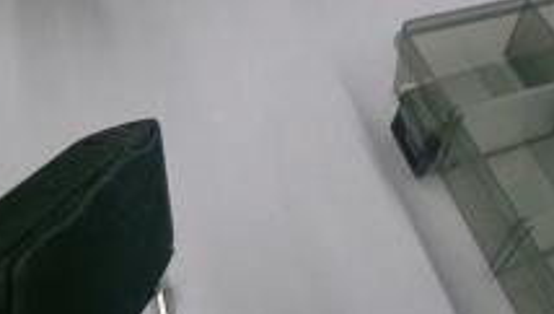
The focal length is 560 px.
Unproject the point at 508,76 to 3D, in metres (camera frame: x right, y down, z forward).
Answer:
(0.113, -0.039, 0.260)

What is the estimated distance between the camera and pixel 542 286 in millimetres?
172

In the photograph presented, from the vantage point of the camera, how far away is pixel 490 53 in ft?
0.846

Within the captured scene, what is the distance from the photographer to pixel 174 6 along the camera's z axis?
29.0cm

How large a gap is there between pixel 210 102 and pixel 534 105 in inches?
5.47

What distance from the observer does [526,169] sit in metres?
0.232

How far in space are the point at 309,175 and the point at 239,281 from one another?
5.1 cm

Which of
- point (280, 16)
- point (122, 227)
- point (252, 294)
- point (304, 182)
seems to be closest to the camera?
point (122, 227)

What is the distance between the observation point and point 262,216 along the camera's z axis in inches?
8.92

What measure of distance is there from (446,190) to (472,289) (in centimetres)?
4.2

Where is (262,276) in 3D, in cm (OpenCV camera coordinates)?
(-0.4, 4.3, 21.3)

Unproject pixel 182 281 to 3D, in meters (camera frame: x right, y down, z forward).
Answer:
(-0.032, 0.043, 0.214)

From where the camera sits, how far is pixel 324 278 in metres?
0.212

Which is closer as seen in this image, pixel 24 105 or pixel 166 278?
pixel 166 278

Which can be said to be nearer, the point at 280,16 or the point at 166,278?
the point at 166,278

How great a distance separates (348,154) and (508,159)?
71 millimetres

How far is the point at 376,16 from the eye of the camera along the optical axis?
0.285 metres

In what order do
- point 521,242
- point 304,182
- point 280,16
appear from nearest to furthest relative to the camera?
point 521,242
point 304,182
point 280,16

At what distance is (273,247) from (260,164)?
37 millimetres

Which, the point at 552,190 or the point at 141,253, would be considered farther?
the point at 552,190

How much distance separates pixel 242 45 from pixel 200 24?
0.080 ft

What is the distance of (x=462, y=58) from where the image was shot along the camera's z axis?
0.841 feet

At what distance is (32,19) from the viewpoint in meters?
0.286
